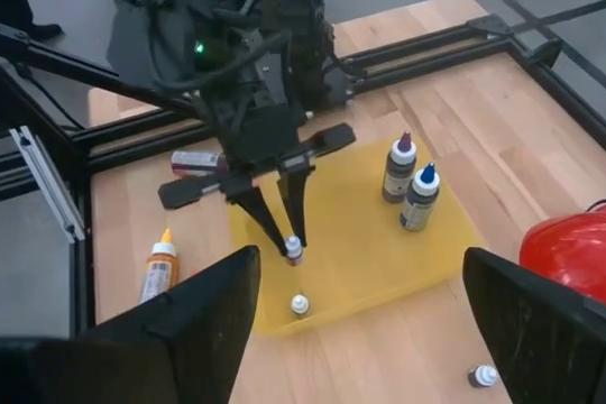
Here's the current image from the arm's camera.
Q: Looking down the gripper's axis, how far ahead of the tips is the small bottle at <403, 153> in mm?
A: about 309 millimeters
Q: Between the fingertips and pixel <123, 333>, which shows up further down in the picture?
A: pixel <123, 333>
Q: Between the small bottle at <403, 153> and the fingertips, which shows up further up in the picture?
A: the small bottle at <403, 153>
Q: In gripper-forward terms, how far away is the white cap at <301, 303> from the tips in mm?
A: about 237 millimeters
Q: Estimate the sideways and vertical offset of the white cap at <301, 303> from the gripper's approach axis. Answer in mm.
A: 46 millimeters left, 190 millimeters down
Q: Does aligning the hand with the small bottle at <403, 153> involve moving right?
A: yes
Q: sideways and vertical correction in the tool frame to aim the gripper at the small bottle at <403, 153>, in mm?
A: 68 millimeters right, 39 millimeters down
